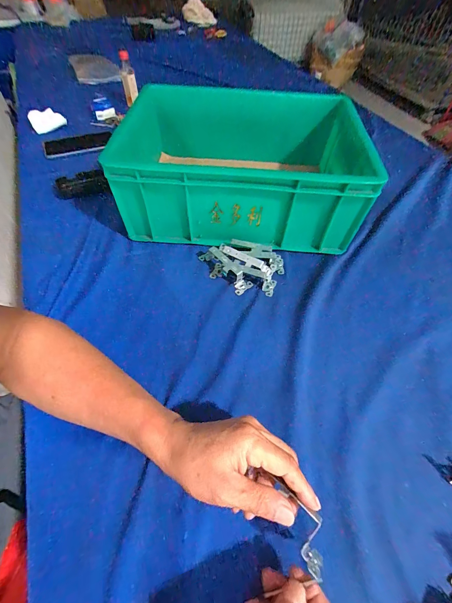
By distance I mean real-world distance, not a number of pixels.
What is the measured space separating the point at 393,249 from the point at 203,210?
346mm

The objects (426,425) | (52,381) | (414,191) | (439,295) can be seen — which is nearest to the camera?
(52,381)

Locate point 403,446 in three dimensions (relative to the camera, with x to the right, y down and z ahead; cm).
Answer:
(20.1, 16.4, 30.6)

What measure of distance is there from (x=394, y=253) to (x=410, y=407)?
273 mm

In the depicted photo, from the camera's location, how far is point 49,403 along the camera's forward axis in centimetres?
28.6

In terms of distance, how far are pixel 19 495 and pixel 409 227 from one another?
0.775 meters

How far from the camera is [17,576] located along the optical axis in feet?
1.325

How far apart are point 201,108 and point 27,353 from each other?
21.55 inches

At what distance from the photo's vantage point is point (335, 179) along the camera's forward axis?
0.365 m

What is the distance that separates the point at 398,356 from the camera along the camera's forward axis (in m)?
0.373

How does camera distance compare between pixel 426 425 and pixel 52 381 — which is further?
pixel 426 425

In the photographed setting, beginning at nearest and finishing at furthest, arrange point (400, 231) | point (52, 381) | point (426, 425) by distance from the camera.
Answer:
point (52, 381) → point (426, 425) → point (400, 231)

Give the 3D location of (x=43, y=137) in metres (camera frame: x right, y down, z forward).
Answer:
(-0.439, -0.395, 0.650)

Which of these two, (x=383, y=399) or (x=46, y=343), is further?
(x=383, y=399)

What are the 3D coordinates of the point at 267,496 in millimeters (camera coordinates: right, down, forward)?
(35, 165, 229)

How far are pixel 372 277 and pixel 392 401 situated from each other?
207 millimetres

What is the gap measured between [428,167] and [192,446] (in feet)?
2.581

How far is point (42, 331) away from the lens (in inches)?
11.88

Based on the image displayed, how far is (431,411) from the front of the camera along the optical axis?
1.081ft

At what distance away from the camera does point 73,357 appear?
296 mm

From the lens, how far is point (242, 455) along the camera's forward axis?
23.4 cm

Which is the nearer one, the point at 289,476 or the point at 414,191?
the point at 289,476

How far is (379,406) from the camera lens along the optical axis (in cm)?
33.0
